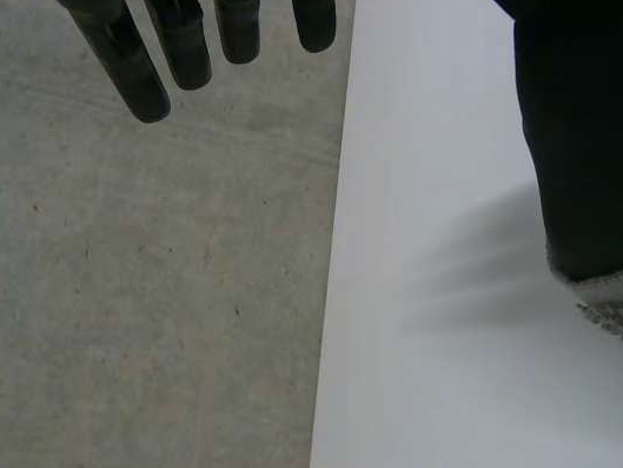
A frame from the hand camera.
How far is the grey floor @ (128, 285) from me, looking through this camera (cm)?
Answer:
48.2 cm.
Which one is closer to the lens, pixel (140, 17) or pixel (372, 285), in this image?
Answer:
Pixel (372, 285).
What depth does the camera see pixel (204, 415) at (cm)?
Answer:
47.6 cm.
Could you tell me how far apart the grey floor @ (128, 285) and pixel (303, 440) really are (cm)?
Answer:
24.5 cm.
